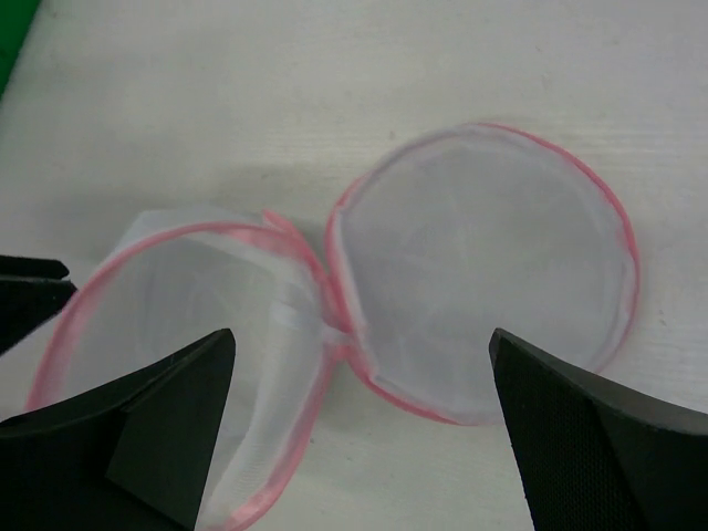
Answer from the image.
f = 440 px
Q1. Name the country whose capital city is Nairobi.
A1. Kenya

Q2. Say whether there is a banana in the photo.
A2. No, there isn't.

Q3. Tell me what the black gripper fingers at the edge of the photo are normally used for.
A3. Grasping and holding objects

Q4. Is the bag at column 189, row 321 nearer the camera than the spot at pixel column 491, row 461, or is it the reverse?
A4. The spot at pixel column 491, row 461.

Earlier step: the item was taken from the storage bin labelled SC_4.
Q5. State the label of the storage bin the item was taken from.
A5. The storage bin was labelled SC_4.

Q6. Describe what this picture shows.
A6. A whitish mesh item with pink edging and a round flap lies open on a pale surface, with black gripper fingers in the foreground.

